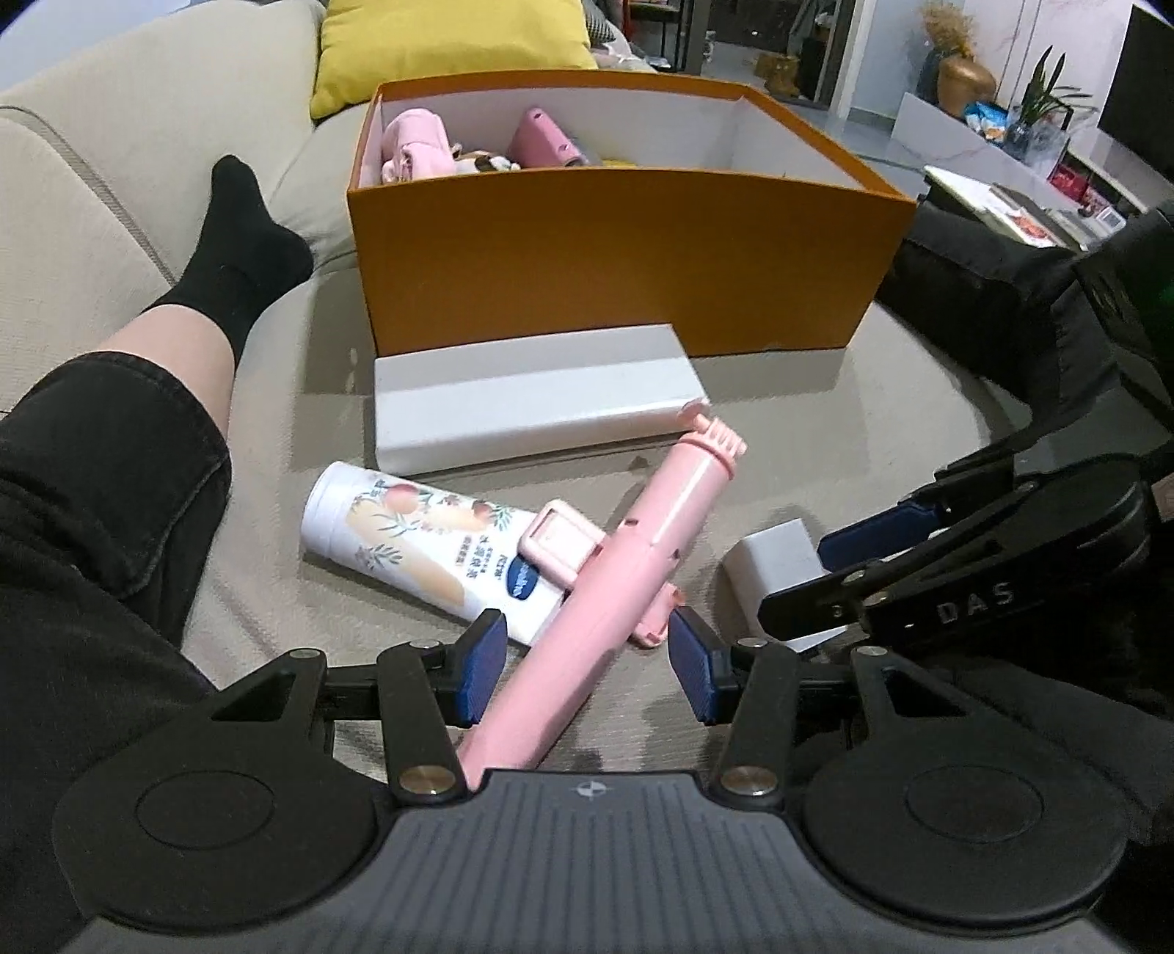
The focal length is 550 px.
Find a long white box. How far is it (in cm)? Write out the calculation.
Pixel: (528, 396)
Edge pixels: (376, 420), (695, 372)
Span in pixels = √((695 − 376)² + (420 − 372)²) = 323 px
True span ≈ 15.2 cm
Distance from the camera = focal length × true span ÷ span in pixels = 550 × 15.2 ÷ 323 = 25.9 cm
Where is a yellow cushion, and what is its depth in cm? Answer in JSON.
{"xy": [454, 45], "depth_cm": 59.3}
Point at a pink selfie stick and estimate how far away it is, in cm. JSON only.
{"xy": [622, 529], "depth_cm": 21.2}
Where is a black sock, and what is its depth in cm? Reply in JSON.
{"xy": [235, 236], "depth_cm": 33.1}
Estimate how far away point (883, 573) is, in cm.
14.6
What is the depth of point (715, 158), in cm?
40.3
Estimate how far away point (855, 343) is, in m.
0.343
